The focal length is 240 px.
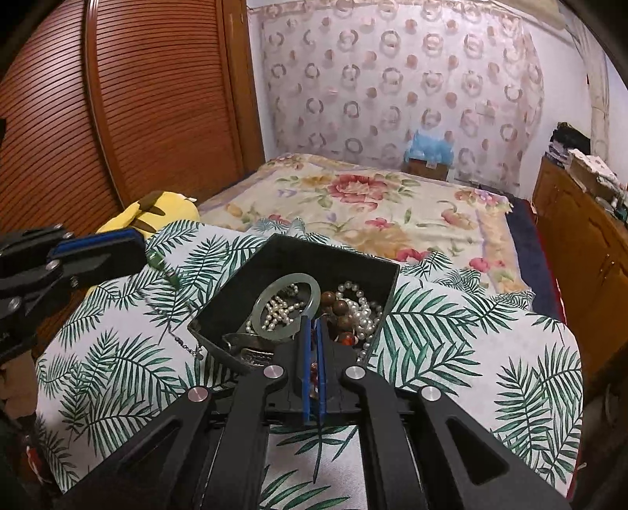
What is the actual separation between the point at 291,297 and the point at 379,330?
113 millimetres

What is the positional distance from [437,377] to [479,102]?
1.965 meters

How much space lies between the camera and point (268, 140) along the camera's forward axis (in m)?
2.112

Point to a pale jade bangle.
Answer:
(287,306)

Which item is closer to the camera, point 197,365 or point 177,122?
point 197,365

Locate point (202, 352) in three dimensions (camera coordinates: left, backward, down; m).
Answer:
(0.109, -0.209, 0.086)

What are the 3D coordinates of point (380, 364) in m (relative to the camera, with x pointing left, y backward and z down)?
(-0.058, -0.189, 0.085)

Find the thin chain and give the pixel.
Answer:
(185, 345)

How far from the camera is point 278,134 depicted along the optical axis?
2041mm

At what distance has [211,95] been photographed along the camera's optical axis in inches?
34.68

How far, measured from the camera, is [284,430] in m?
0.154

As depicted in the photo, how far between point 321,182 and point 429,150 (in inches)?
41.14

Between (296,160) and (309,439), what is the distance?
4.432 ft

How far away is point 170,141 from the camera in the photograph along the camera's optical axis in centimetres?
78.9

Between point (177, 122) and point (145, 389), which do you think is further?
point (177, 122)

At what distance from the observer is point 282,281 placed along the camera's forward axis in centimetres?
24.1

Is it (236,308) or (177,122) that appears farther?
(177,122)

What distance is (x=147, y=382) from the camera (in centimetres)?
18.0

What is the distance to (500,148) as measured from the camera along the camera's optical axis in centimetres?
126.3

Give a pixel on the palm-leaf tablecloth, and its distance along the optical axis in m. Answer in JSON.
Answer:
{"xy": [471, 353], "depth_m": 0.179}
